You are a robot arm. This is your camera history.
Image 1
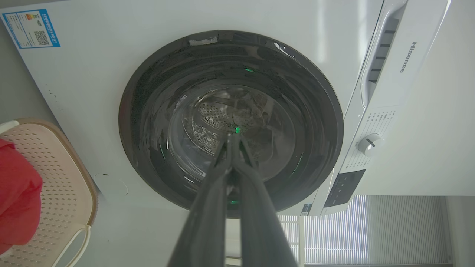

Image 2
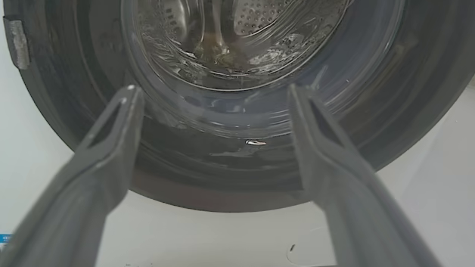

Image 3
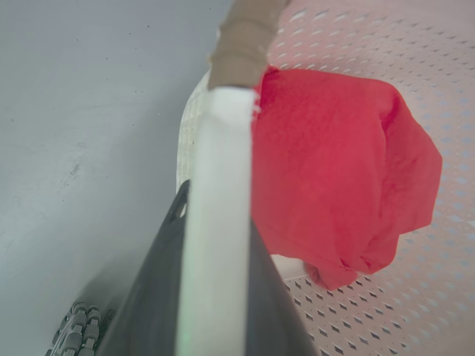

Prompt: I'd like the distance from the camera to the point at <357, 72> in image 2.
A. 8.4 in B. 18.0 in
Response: B.

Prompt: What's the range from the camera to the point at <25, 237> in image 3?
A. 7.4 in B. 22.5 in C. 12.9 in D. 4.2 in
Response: C.

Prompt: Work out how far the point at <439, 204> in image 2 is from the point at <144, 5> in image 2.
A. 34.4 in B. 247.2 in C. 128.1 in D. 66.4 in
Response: A.

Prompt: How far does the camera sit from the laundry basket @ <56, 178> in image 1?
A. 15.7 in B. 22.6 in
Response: A.

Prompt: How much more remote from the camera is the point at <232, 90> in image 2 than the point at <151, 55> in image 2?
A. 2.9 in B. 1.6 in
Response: A.

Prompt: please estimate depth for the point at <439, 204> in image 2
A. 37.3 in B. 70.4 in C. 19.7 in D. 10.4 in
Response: A.

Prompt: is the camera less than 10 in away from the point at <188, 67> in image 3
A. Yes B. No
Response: B.

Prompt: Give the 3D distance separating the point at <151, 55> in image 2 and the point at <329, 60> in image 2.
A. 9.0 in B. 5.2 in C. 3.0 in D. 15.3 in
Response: A.

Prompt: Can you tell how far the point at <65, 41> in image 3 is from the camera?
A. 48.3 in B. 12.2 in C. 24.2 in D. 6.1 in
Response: B.

